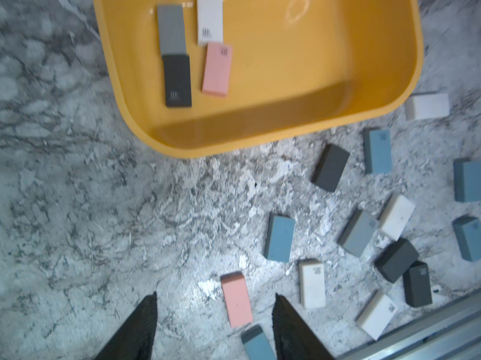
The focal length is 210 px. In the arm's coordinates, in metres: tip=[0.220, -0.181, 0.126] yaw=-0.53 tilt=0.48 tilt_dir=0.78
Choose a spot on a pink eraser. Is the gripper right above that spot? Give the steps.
Pink eraser: at (237, 298)
Spot straight below the gripper: (195, 239)
Error right in the picture ≈ 0.040 m
Error up in the picture ≈ -0.055 m
Picture right, in the arm's axes = (cos(yaw), sin(yaw)) = (cos(-0.53), sin(-0.53)) = (0.863, -0.506)
Picture up, in the arm's axes = (-sin(yaw), cos(yaw)) = (0.506, 0.863)
Move = error right * picture right + error up * picture up = 0.040 * (0.863, -0.506) + (-0.055) * (0.506, 0.863) = (0.007, -0.068) m
Goal = tip + move = (0.220, -0.181) + (0.007, -0.068) = (0.227, -0.249) m
Distance to move = sqrt(0.007^2 + (-0.068)^2) = 0.068 m
Lined up (within 0.02 m)? 0.068 >= 0.02, so no
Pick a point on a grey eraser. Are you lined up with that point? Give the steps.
Grey eraser: at (171, 30)
Spot straight below the gripper: (195, 239)
Error right in the picture ≈ -0.023 m
Error up in the picture ≈ 0.189 m
Picture right, in the arm's axes = (cos(yaw), sin(yaw)) = (cos(-0.53), sin(-0.53)) = (0.863, -0.506)
Picture up, in the arm's axes = (-sin(yaw), cos(yaw)) = (0.506, 0.863)
Move = error right * picture right + error up * picture up = -0.023 * (0.863, -0.506) + 0.189 * (0.506, 0.863) = (0.076, 0.175) m
Goal = tip + move = (0.220, -0.181) + (0.076, 0.175) = (0.296, -0.006) m
Distance to move = sqrt(0.076^2 + 0.175^2) = 0.191 m
Lined up (within 0.02 m)? 0.191 >= 0.02, so no
